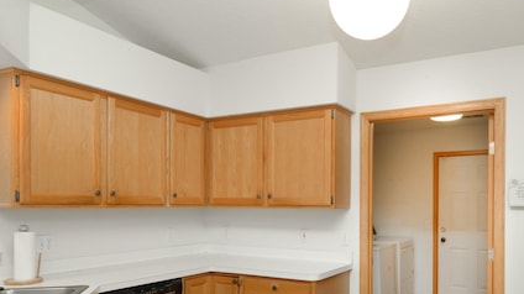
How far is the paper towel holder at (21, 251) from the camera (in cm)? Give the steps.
Edges: (23, 224), (23, 285)
Physical size ≈ 35.9 cm
Size in the image = 285 - 224 = 61 px
Focal length ≈ 410 px
Depth = focal length · physical size / size in the image = 410 · 35.9 / 61 = 241.3 cm
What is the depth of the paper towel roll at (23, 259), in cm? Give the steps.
Edges: (25, 230), (25, 281)
Physical size ≈ 29.4 cm
Size in the image = 281 - 230 = 51 px
Depth = focal length · physical size / size in the image = 410 · 29.4 / 51 = 236.4 cm
